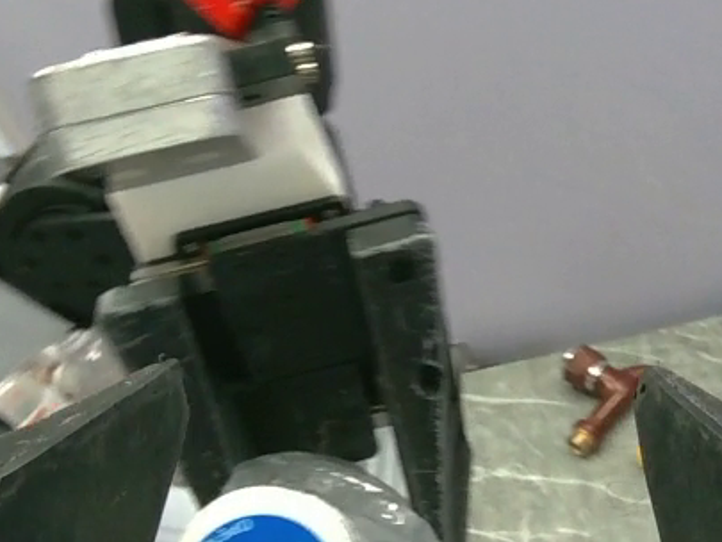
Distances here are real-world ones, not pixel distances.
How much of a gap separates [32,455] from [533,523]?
0.574 meters

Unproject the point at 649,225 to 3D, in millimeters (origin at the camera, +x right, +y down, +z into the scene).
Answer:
(254, -40, 658)

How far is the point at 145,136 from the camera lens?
170mm

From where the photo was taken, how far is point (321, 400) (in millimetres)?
247

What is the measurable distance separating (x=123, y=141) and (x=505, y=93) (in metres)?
0.471

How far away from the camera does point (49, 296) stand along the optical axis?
1.026 ft

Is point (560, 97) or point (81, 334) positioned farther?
point (560, 97)

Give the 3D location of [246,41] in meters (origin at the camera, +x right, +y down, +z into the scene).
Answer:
(-0.026, -0.052, 0.181)

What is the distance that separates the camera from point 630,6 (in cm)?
54.3

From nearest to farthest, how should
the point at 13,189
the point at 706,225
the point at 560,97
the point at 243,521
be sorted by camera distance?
the point at 243,521, the point at 13,189, the point at 560,97, the point at 706,225

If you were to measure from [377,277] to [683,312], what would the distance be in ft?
1.951

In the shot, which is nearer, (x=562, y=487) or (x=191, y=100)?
(x=191, y=100)

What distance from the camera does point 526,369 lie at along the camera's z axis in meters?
0.735

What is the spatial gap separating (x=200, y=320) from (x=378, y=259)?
5.8 centimetres

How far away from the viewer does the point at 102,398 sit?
0.127 meters

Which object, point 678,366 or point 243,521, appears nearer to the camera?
point 243,521

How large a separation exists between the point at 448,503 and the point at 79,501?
12.9 cm

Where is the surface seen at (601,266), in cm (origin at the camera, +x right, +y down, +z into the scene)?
(22.1, -0.4, 69.1)

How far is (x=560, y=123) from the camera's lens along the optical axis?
0.607 meters

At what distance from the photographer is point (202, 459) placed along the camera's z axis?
0.216 metres

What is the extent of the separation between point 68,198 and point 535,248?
47.9cm

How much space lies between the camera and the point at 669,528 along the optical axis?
0.122 m

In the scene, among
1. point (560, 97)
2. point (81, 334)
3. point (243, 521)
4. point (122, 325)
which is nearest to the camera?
point (243, 521)
